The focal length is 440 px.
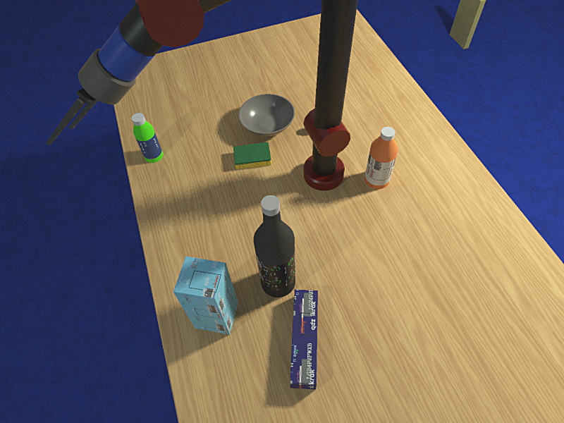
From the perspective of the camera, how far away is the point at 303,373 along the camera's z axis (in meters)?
0.81

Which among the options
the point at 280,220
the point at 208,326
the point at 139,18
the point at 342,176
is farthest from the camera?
the point at 342,176

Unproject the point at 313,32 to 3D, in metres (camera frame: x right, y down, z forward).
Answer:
(0.104, -0.595, 1.453)

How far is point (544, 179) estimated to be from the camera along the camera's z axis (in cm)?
219.6

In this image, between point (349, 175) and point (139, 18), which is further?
point (349, 175)

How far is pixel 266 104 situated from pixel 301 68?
21.0 cm

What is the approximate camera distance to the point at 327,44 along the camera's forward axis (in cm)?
77.2

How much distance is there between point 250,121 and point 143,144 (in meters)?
0.30

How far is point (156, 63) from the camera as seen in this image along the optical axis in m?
1.39

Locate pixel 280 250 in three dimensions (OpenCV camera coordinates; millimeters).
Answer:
(-2, 70, 777)

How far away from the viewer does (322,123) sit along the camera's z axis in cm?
92.6

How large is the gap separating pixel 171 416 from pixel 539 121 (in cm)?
236.5

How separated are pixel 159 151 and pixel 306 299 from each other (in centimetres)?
56.4

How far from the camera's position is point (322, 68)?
819mm

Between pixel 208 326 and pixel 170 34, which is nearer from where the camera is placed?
pixel 170 34

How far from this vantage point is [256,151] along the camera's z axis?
1.14 m

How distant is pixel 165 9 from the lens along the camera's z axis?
55.2cm
